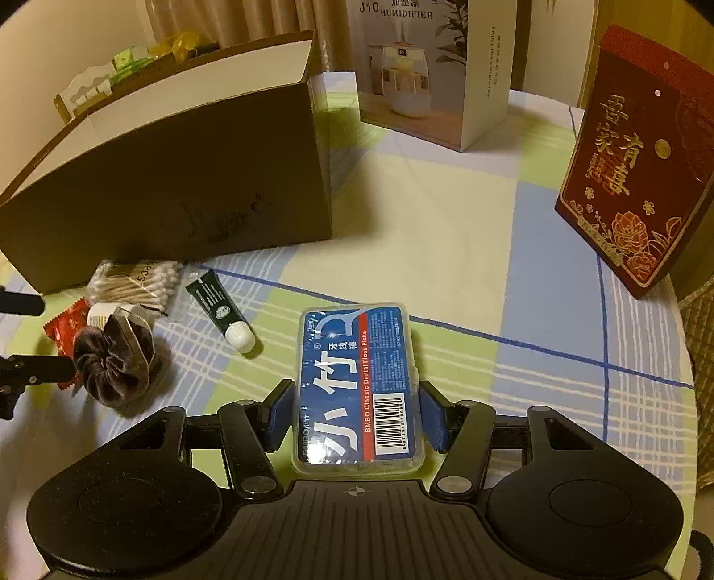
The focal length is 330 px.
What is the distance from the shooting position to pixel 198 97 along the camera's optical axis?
0.33 m

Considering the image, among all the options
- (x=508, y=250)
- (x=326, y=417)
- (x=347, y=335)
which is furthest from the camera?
(x=508, y=250)

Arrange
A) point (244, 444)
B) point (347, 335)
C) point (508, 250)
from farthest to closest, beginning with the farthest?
point (508, 250) > point (347, 335) > point (244, 444)

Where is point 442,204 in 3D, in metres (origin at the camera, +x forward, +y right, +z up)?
(0.252, 0.070, 0.084)

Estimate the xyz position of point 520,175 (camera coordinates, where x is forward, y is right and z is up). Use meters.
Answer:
(0.270, 0.156, 0.126)

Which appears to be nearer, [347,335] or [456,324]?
[347,335]

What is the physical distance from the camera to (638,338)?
16.7 cm

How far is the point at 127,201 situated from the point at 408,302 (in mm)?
204

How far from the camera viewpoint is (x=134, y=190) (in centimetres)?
17.8

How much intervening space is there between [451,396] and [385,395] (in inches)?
2.29

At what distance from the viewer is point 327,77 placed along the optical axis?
1.553 feet

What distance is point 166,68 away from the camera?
0.93m

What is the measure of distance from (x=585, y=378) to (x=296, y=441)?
0.16 meters

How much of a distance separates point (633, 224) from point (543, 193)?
0.343ft

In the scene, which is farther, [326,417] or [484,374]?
[484,374]

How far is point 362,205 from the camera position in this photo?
25.9 centimetres

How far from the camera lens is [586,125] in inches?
6.56

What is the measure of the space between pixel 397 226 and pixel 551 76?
116.6 cm

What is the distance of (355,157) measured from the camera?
0.30 m

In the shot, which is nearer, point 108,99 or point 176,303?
point 176,303

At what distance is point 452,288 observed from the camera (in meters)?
0.20

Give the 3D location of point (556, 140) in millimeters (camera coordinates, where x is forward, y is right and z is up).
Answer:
(312, 242, 203)

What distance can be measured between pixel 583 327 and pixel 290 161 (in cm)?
21.0
